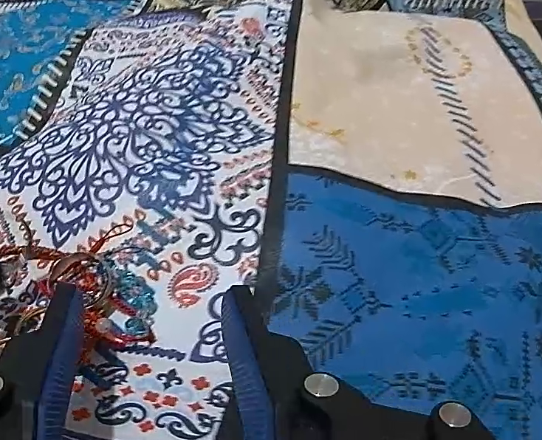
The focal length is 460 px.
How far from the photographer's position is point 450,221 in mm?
183

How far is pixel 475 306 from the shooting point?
144 mm

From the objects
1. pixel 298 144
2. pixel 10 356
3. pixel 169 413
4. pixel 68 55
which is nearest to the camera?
pixel 10 356

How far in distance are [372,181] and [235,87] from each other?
0.274ft

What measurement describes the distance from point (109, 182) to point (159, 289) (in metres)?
0.051

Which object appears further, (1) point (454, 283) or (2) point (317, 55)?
(2) point (317, 55)

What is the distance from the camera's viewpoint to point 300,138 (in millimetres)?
206

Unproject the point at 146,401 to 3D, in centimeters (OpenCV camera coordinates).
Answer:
(-3.1, 5.0, 11.3)

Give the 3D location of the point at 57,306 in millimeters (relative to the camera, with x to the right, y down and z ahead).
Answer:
(-50, 22, 99)

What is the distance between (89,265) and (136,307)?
25mm

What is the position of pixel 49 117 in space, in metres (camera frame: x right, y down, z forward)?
(-0.143, -0.067, 0.267)

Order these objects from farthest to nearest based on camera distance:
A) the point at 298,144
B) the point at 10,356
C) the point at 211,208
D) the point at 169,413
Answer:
the point at 298,144, the point at 211,208, the point at 169,413, the point at 10,356

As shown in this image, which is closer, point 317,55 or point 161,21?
point 317,55

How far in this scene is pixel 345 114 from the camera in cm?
22.8

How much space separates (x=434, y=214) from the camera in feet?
0.604

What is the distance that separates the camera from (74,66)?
11.34 inches

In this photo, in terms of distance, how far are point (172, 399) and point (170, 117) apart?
128 mm

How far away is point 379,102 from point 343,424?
20.2cm

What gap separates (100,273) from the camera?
0.150m

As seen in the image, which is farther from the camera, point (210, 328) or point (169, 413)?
point (210, 328)

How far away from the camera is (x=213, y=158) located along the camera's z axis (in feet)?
0.613

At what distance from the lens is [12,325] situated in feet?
0.438

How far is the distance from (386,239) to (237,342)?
8.5 cm
